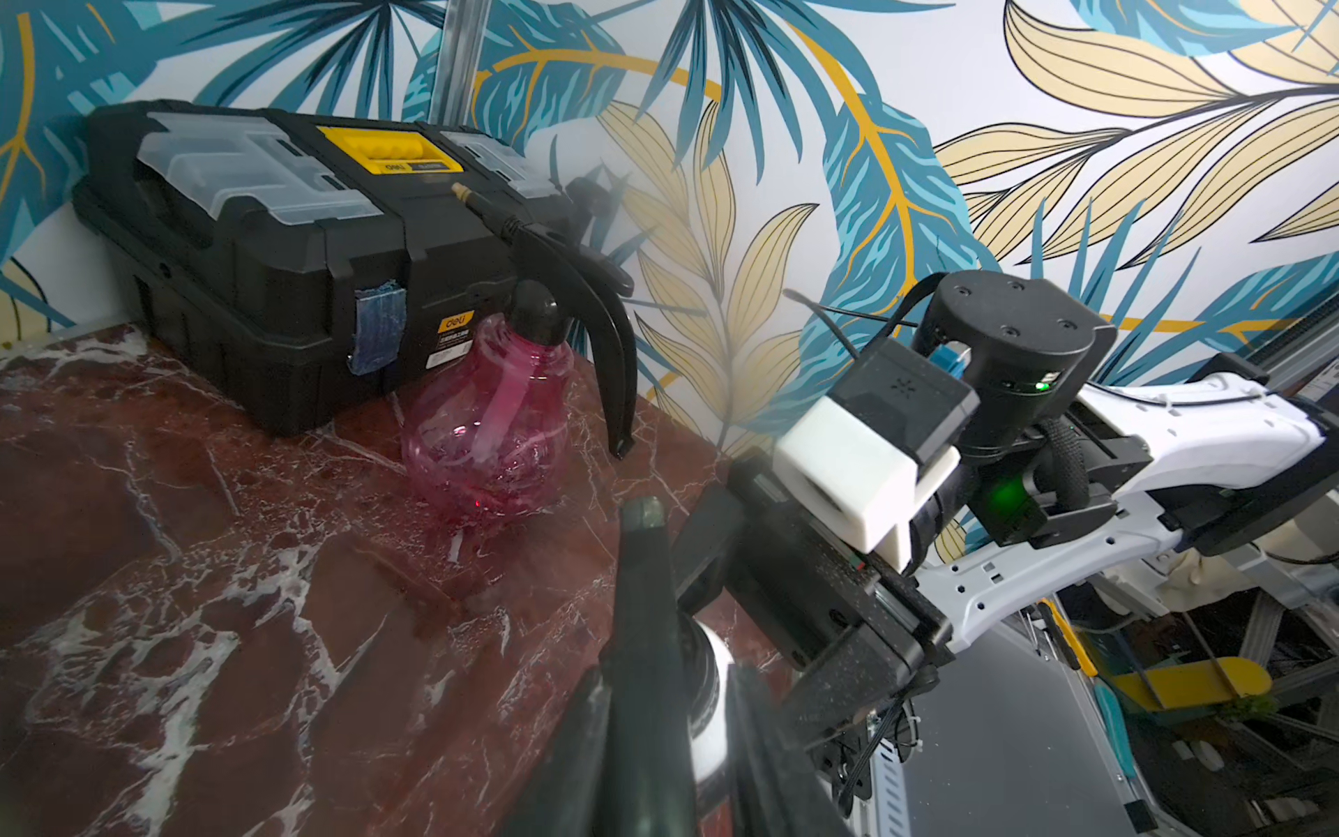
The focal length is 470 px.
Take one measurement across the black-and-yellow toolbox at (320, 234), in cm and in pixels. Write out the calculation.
True size ≈ 27.6 cm
Edge pixels: (303, 430), (331, 117)
Size in pixels = sqrt((331 - 303)^2 + (430 - 117)^2) = 314 px
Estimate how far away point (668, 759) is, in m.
0.074
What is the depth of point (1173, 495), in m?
0.365
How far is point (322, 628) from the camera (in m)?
0.336
